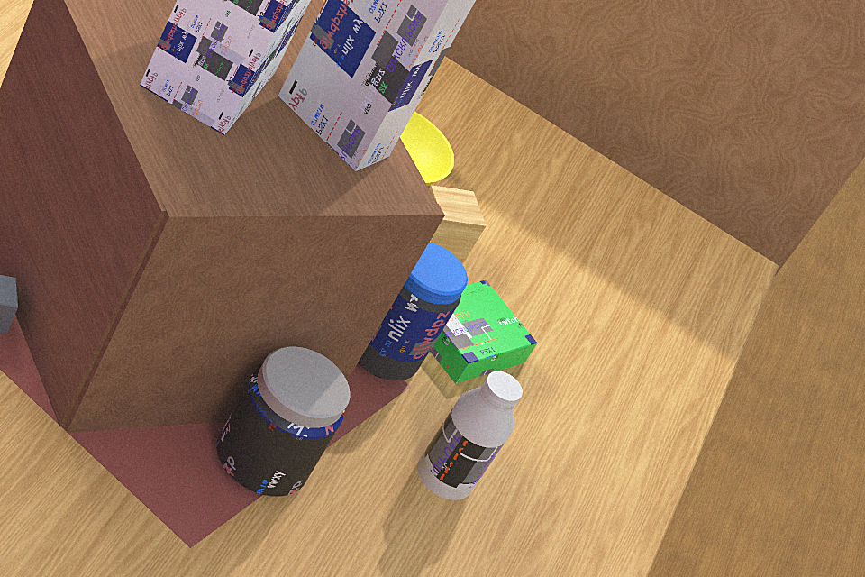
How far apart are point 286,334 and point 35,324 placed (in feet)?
0.624

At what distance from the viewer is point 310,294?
1.538 m

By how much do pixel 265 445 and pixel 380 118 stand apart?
0.257 metres

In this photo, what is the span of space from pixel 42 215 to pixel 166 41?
0.611ft

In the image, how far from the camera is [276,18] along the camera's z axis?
1.421 meters

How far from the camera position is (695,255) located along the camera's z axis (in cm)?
204.7

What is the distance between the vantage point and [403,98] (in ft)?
4.889

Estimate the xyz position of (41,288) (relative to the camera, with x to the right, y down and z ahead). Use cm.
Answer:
(-29.2, 0.0, 156.4)

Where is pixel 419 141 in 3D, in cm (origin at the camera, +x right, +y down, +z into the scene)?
(-1.2, -13.7, 196.0)

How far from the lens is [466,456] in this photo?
1.631 metres

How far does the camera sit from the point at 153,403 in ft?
5.120

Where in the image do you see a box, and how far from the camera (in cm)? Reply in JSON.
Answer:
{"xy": [481, 336], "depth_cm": 177.8}

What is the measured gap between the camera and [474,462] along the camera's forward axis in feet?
5.364

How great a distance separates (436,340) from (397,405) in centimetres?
8.2

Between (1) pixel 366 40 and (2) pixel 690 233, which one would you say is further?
(2) pixel 690 233

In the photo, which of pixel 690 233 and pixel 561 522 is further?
pixel 690 233

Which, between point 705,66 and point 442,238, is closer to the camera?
point 442,238

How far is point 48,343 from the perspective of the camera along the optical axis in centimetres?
155.7
